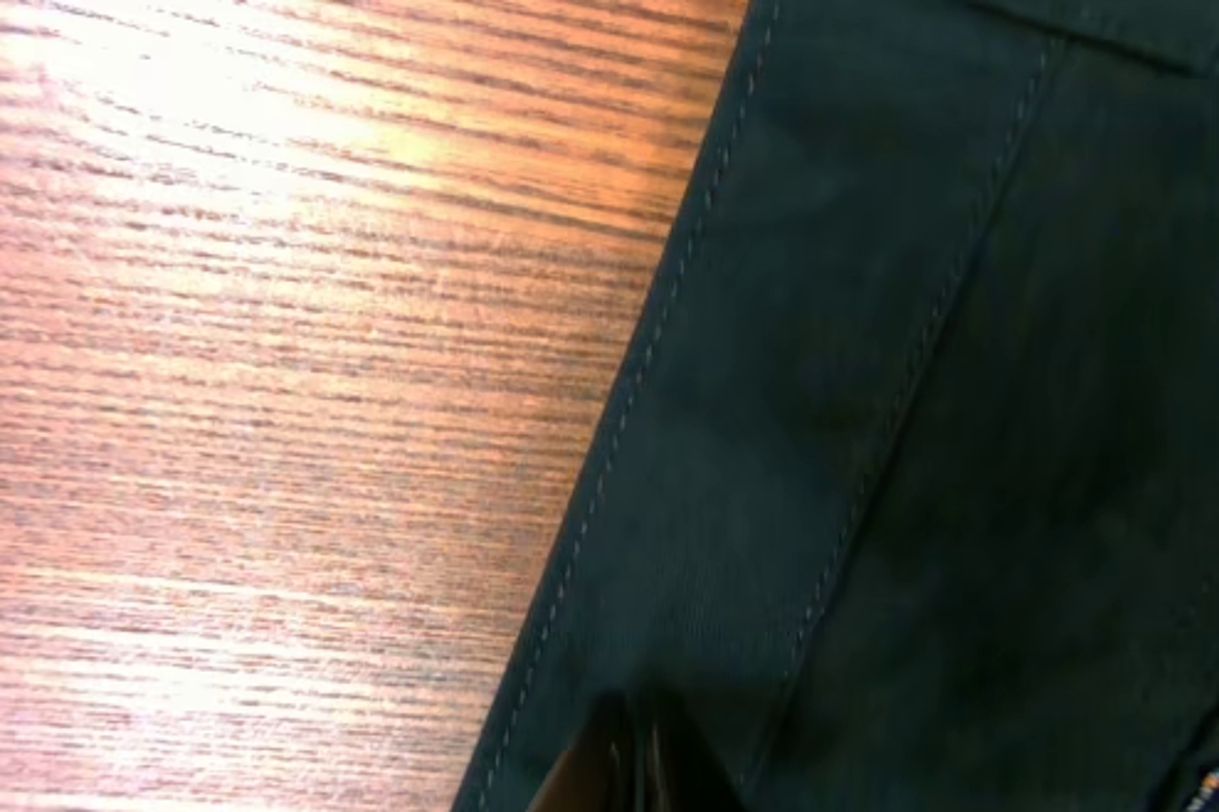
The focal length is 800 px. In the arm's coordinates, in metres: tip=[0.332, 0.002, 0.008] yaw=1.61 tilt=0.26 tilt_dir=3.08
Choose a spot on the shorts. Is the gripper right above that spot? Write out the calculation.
Shorts: pixel (1042, 445)
Where the gripper would land: (637, 659)
Offset right in the image: about 0.056 m
Offset up in the image: about 0.031 m
Image right, in the arm's axes = (cos(yaw), sin(yaw)) = (cos(1.61), sin(1.61)) = (-0.039, 0.999)
Image up, in the arm's axes = (-sin(yaw), cos(yaw)) = (-0.999, -0.039)
Move = offset right * image right + offset up * image up = 0.056 * (-0.039, 0.999) + 0.031 * (-0.999, -0.039) = (-0.033, 0.055) m
Target = tip + move = (0.332, 0.002) + (-0.033, 0.055) = (0.299, 0.057) m
Length of the move = sqrt((-0.033)^2 + 0.055^2) = 0.064 m
Lined up (within 0.02 m)? 0.064 >= 0.02, so no
